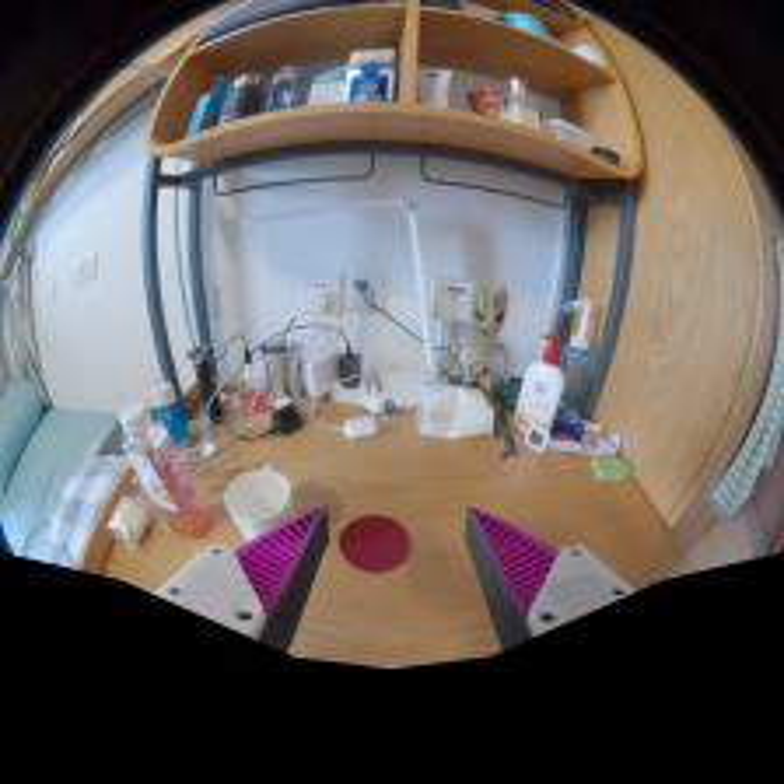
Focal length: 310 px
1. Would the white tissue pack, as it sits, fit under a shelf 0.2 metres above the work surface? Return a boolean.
True
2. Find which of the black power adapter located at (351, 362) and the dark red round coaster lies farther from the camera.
The black power adapter.
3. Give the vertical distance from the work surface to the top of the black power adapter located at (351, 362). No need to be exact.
0.09 metres.
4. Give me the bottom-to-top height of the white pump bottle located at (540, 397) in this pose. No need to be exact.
0.14 metres.
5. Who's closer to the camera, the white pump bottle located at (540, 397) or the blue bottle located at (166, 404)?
The blue bottle.
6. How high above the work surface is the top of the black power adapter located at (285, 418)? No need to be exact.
0.05 metres.
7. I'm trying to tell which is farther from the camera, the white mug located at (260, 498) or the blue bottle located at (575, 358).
The blue bottle.
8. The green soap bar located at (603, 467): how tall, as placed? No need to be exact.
0.02 metres.
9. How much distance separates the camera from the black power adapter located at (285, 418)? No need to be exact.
0.51 metres.
